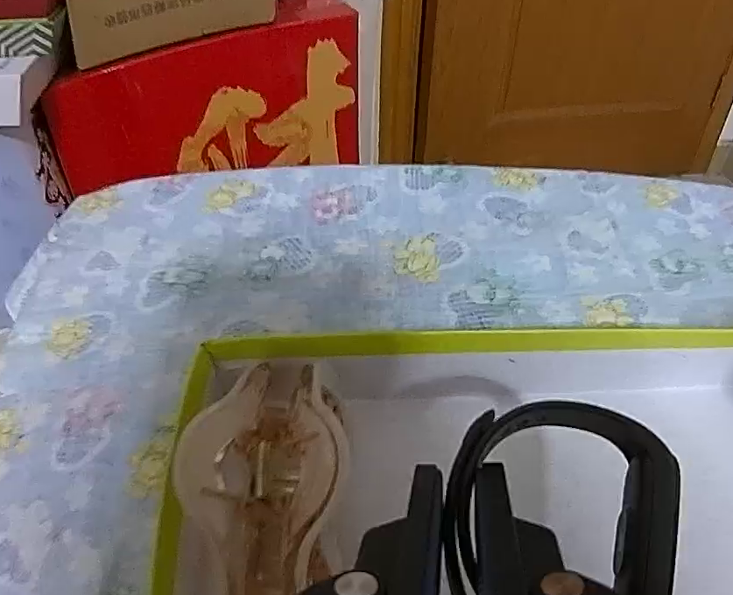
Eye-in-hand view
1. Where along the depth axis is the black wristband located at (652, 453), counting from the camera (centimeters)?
11.2
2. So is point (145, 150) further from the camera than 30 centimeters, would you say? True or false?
True.
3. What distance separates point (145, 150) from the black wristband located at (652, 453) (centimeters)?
65.5
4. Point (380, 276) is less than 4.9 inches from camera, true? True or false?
False.
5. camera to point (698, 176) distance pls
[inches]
48.6
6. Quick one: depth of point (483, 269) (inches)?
9.6
